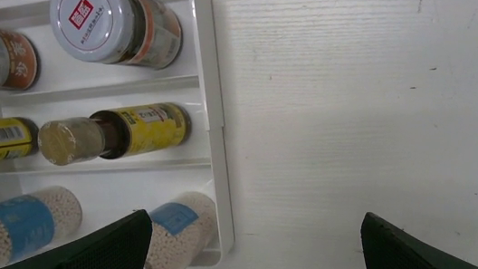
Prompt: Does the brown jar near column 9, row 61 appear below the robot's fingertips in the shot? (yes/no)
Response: No

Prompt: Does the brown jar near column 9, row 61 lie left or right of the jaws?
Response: Left

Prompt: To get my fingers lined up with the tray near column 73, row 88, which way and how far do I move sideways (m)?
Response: Left: 0.203 m

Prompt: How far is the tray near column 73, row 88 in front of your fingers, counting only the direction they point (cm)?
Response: About 22.8 cm

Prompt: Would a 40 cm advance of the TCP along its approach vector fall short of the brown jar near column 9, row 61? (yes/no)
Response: No

